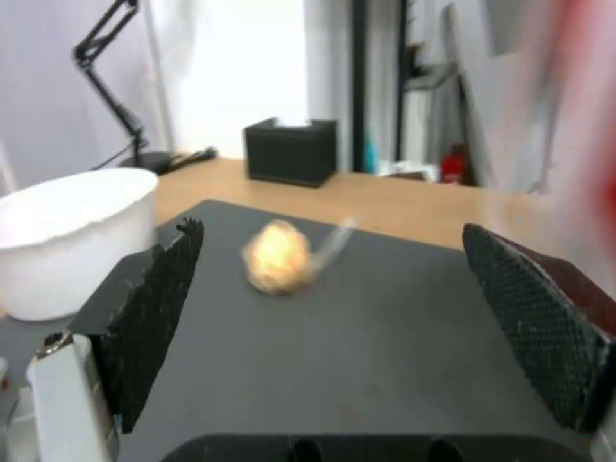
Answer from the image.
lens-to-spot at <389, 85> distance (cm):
137.1
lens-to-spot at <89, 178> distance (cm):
52.8
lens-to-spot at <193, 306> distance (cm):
39.8
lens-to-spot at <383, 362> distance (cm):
30.8
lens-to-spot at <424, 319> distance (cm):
35.0
